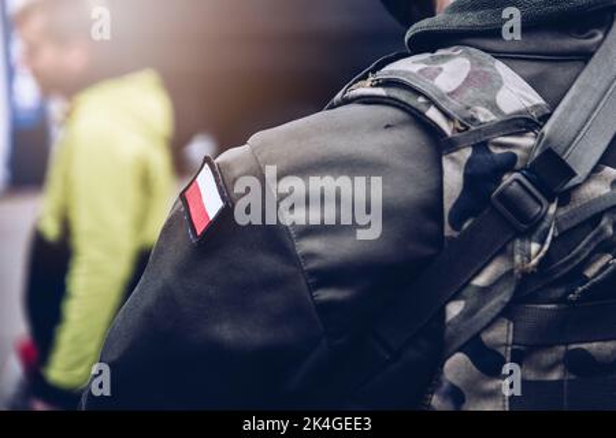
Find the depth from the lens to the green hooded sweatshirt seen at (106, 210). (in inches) about 107.6 in
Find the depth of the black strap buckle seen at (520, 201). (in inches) about 60.1 in
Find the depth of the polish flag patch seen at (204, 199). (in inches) about 63.4 in
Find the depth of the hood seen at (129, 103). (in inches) about 117.0 in
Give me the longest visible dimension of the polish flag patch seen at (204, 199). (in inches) about 3.6 in
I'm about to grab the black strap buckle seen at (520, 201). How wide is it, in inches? about 1.8 in
